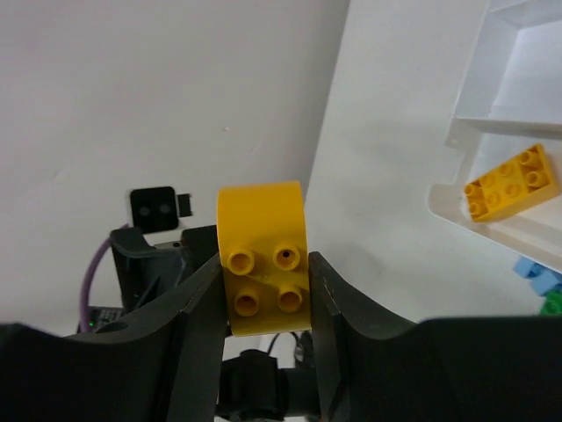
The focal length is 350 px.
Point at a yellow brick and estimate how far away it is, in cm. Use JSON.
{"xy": [523, 182], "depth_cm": 22.7}
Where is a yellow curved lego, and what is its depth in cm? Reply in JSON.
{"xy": [260, 217], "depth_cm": 12.4}
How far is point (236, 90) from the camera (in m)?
0.640
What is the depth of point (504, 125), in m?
0.249
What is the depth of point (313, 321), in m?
0.118
